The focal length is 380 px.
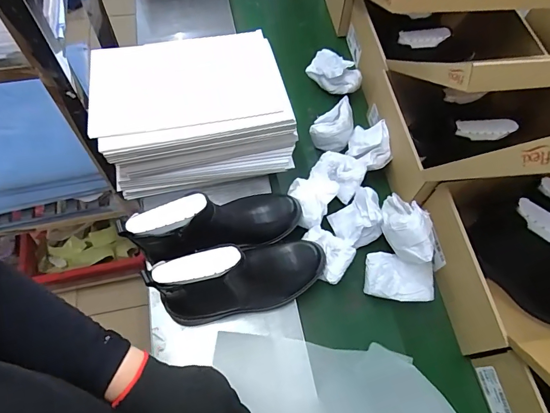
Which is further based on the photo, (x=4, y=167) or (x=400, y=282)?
(x=4, y=167)

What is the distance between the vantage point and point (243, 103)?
0.743 metres

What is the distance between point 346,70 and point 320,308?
504 millimetres

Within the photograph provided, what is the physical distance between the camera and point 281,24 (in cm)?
101.7

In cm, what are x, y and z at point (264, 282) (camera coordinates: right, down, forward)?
(-1.5, 11.0, 54.7)

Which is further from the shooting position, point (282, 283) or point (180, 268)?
point (282, 283)

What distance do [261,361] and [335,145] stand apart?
16.75 inches

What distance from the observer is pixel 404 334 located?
641mm

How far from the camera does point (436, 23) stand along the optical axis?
767 mm

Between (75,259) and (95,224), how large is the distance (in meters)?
0.126

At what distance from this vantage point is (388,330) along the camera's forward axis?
0.643 m

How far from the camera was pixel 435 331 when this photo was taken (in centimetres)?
63.5

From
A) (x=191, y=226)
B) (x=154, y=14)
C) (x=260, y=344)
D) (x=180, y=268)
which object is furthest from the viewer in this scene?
(x=154, y=14)

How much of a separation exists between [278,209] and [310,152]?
0.701ft

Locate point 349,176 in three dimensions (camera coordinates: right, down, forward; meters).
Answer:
(0.134, -0.053, 0.674)

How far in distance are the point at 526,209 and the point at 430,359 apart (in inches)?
11.15

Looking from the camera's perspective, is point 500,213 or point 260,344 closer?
point 260,344

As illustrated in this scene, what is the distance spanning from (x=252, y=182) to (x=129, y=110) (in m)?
0.270

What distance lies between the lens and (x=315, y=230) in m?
0.643

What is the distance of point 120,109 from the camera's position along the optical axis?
2.329ft

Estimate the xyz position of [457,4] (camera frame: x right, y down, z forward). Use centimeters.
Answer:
(32.6, -35.9, 67.0)

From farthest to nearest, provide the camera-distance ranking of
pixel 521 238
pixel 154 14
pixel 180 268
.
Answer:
pixel 154 14
pixel 521 238
pixel 180 268

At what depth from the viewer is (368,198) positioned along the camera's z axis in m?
0.623
